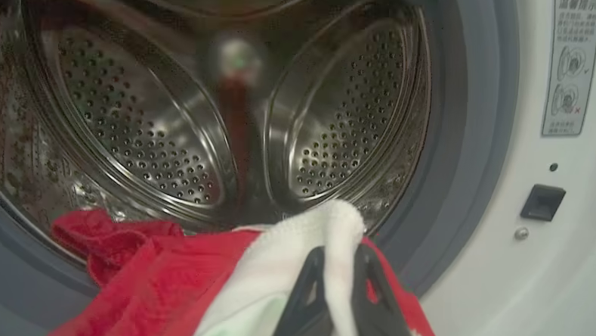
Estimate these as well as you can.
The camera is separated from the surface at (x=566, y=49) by 16 centimetres.
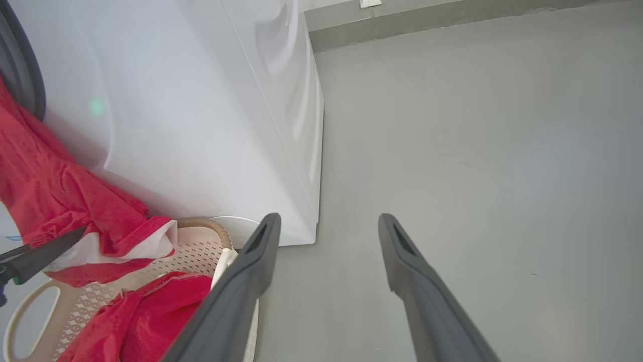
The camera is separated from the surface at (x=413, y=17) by 77 centimetres.
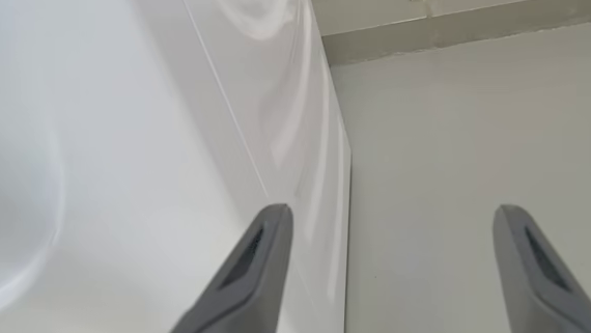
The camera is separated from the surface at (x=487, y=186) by 68 centimetres.
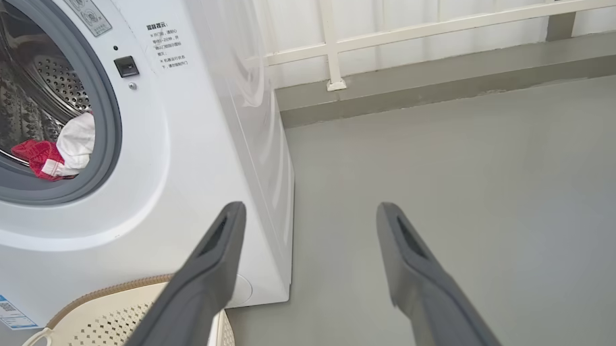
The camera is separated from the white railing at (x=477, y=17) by 118 centimetres.
